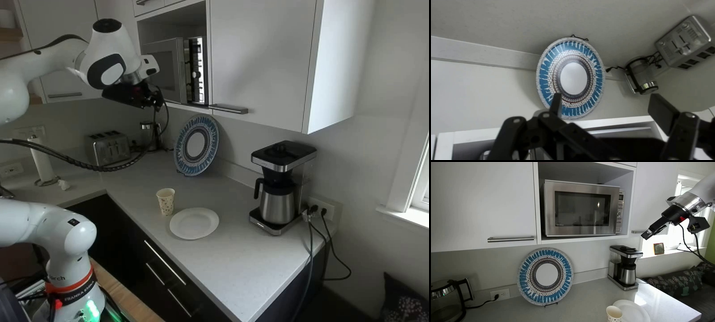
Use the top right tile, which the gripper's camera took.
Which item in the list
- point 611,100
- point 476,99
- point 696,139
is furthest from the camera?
point 611,100

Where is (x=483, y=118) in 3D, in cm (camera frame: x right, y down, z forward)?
(-35.1, 14.9, 63.2)

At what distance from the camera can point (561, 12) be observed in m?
0.686

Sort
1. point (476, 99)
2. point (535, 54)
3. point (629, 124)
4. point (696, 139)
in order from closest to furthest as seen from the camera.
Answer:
point (696, 139), point (629, 124), point (476, 99), point (535, 54)

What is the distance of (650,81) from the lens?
109.9 cm

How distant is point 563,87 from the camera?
0.813 metres

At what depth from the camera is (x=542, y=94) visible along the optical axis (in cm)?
74.9

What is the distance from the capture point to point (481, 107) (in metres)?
0.644

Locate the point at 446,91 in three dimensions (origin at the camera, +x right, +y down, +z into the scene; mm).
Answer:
(-474, 40, 605)

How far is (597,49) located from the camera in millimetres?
974

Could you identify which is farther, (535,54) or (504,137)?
(535,54)

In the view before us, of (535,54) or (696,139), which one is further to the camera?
(535,54)

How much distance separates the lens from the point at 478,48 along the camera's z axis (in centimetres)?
72.1

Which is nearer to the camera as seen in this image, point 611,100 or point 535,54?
point 535,54

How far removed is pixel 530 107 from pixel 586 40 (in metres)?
0.451

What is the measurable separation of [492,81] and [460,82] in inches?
4.52

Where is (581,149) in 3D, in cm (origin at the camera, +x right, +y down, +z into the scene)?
(0.3, 3.3, 7.8)

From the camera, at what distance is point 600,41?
0.913 meters

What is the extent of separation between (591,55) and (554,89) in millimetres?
298

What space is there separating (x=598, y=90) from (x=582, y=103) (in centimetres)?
12.5

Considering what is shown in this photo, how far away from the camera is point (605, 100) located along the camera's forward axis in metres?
1.058

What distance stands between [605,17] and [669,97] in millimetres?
843

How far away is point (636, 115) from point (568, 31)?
76.4 cm
